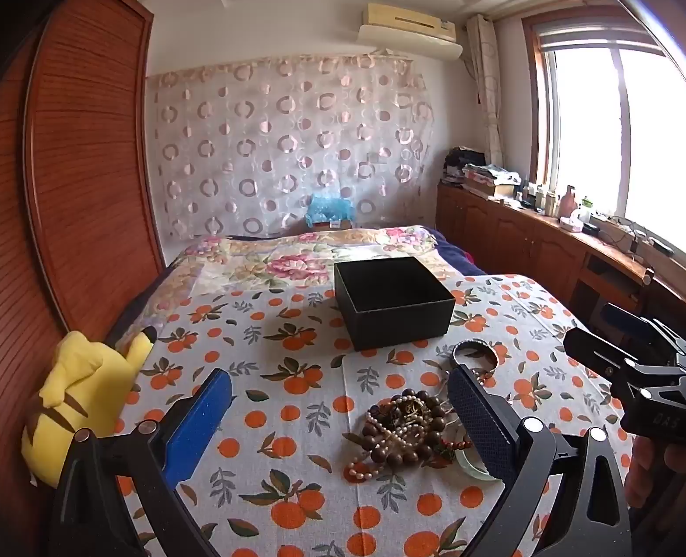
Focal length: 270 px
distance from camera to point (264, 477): 0.169 meters.
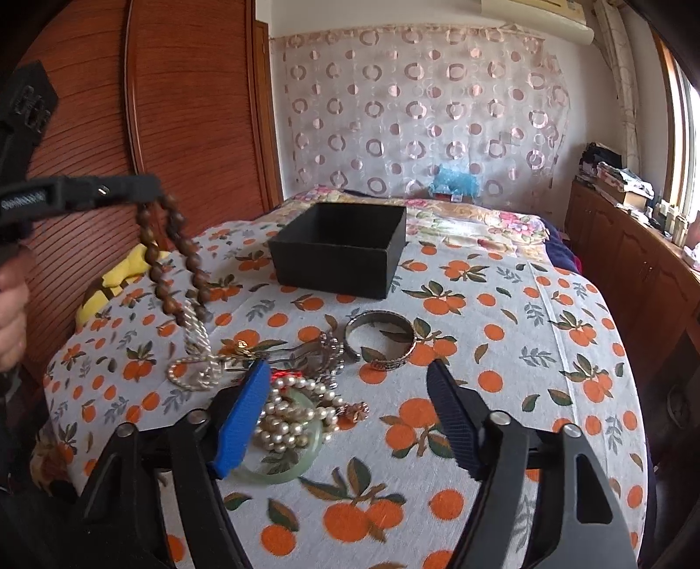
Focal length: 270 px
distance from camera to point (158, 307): 0.286 meters.
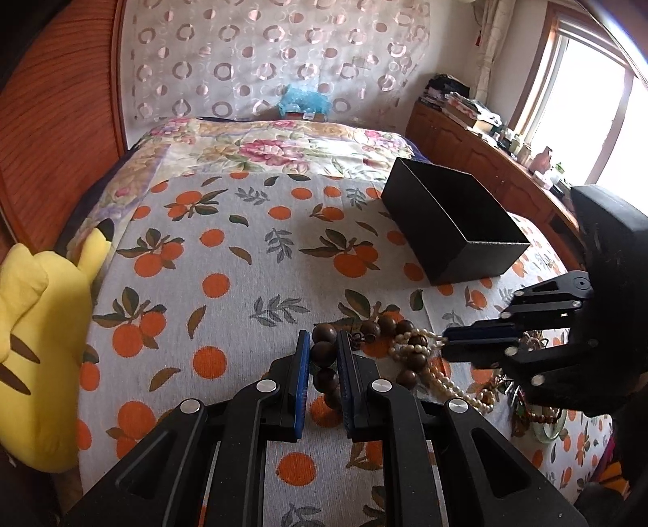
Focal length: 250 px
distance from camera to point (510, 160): 1.073 meters.
